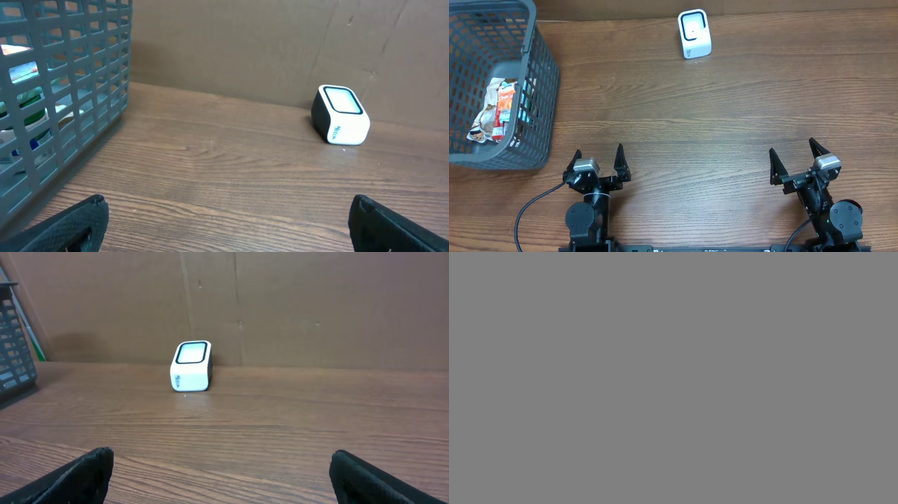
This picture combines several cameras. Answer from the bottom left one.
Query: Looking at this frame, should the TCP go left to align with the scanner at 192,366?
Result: Yes
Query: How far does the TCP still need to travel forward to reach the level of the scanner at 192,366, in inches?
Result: 16.4 in
